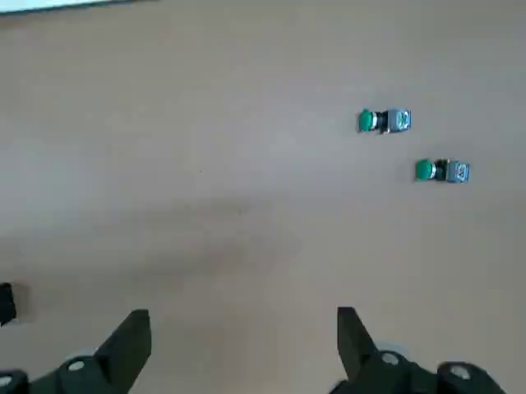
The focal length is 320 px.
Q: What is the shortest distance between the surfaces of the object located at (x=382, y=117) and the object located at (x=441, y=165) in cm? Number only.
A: 10.4
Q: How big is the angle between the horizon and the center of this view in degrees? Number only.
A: 85
